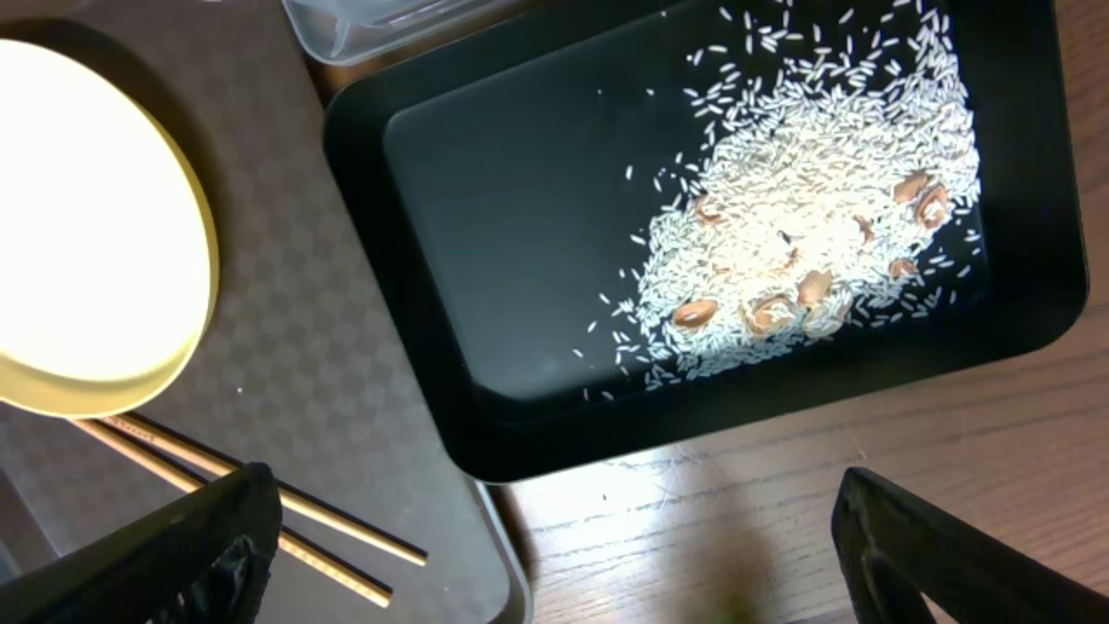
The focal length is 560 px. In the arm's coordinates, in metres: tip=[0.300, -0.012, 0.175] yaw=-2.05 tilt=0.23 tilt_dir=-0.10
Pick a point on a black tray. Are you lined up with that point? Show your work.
Black tray: pixel (482, 139)
Spot straight below the gripper: (584, 299)
Offset right in the image ≈ -0.048 m
Offset up in the image ≈ 0.075 m
Image right, in the arm's axes = (cos(yaw), sin(yaw)) = (cos(-2.05), sin(-2.05)) = (-0.461, -0.887)
Image up, in the arm's axes = (-sin(yaw), cos(yaw)) = (0.887, -0.461)
Move = offset right × image right + offset up × image up = -0.048 × (-0.461, -0.887) + 0.075 × (0.887, -0.461) = (0.089, 0.008) m
New position = tip + move = (0.300, -0.012) + (0.089, 0.008) = (0.389, -0.004) m
Distance to move = √(0.089² + 0.008²) = 0.089 m
Lined up (within 0.02 m)? 0.089 ≥ 0.02, so no
